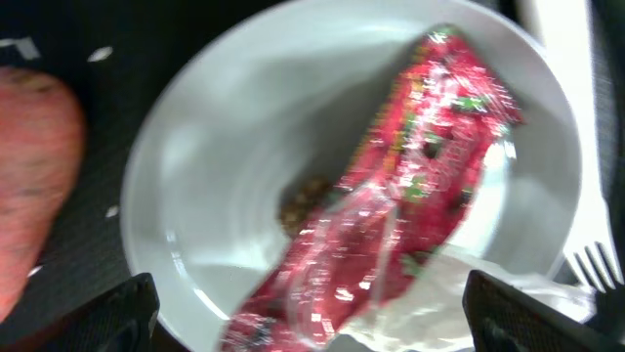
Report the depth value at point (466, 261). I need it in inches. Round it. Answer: 5 inches
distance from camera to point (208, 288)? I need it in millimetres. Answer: 147 millimetres
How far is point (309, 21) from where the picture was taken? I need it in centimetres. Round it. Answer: 10 centimetres
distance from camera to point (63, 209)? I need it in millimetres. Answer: 134 millimetres
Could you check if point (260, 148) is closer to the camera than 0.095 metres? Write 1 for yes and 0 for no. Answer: 0
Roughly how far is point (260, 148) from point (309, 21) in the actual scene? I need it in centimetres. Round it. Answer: 5 centimetres
